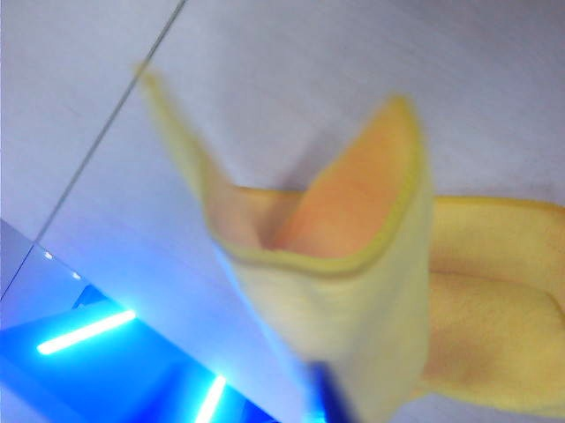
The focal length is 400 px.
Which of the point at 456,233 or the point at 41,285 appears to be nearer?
the point at 456,233

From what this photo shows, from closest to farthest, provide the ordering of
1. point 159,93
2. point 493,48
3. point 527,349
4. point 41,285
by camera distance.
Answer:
1. point 527,349
2. point 493,48
3. point 159,93
4. point 41,285

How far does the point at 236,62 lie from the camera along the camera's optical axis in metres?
0.261

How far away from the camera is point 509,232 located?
235mm

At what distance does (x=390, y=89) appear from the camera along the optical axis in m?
0.250

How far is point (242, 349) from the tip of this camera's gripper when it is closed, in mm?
182

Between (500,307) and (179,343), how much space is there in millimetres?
200

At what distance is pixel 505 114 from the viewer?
0.242 metres

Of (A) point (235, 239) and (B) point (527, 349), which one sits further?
(A) point (235, 239)

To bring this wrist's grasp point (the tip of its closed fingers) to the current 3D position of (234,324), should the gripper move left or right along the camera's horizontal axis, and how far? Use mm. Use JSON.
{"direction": "left", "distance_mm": 27}

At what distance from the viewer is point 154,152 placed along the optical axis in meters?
0.271

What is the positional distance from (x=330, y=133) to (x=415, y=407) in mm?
183

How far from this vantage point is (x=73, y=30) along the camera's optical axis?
0.274 m

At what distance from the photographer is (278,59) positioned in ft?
0.845

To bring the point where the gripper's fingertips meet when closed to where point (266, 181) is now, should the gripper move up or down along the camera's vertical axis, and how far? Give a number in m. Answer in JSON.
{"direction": "up", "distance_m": 0.056}

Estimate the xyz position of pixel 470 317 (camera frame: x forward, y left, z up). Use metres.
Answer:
(0.225, -0.102, -0.060)

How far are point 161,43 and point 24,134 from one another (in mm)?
116

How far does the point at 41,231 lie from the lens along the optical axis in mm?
283

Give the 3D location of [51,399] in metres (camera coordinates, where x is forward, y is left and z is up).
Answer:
(0.307, 0.180, -0.145)

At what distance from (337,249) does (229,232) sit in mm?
71

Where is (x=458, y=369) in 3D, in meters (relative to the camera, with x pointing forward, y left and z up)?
(0.221, -0.094, -0.088)

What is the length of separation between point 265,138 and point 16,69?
0.183m

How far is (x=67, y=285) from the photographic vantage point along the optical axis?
3.618 feet

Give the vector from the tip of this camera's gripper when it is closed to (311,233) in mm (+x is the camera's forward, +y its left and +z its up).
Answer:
(141, -23, 24)

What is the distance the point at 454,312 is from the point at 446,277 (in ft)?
0.066

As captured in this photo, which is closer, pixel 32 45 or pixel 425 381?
pixel 425 381

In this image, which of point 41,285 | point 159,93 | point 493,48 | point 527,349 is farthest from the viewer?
point 41,285
